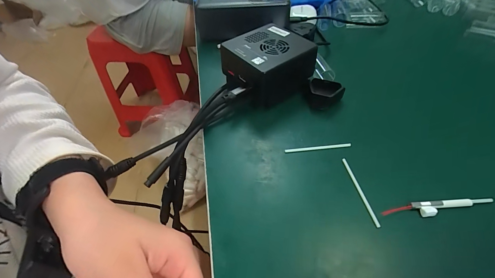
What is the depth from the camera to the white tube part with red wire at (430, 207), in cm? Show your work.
Opposite edges: (389, 209), (492, 202)
Physical span parallel to the image plane ≈ 7.6 cm
Apparent span = sqrt((492 - 389)^2 + (209 - 202)^2) = 103 px
Focal length ≈ 240 px
Distance from the camera = focal length * physical span / apparent span = 240 * 7.6 / 103 = 17.7 cm
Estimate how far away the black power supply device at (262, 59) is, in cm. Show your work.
Opposite edges: (220, 53), (317, 53)
Physical span parallel to the image plane ≈ 10.6 cm
Apparent span = 317 - 220 = 97 px
Distance from the camera = focal length * physical span / apparent span = 240 * 10.6 / 97 = 26.2 cm
